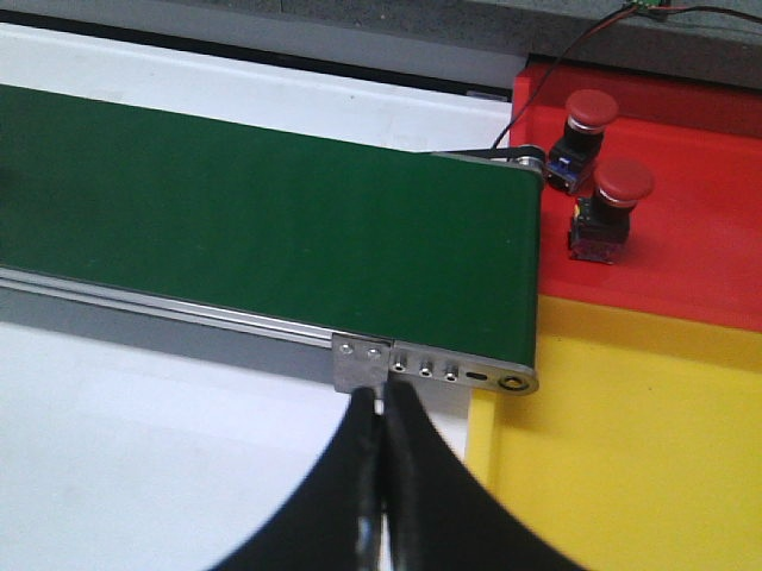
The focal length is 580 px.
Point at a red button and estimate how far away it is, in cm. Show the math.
Location: (591, 107)
Edges: (567, 99), (615, 116)
Apparent size = sqrt((615 - 567)**2 + (116 - 99)**2) = 51 px
Actual size ~ 3.6 cm
Distance = focal length * actual size / apparent size = 580 * 3.6 / 51 = 40.9 cm
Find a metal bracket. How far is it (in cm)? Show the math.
Location: (366, 362)
Edges: (333, 362), (525, 365)
Apparent size = sqrt((525 - 333)**2 + (365 - 362)**2) = 192 px
Actual size ~ 10.8 cm
Distance = focal length * actual size / apparent size = 580 * 10.8 / 192 = 32.6 cm
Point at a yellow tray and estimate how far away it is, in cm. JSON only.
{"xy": [628, 463], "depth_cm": 35.2}
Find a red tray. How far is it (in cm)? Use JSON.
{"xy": [688, 264], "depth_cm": 44.4}
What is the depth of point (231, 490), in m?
0.337
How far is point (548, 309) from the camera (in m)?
0.391
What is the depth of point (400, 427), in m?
0.093
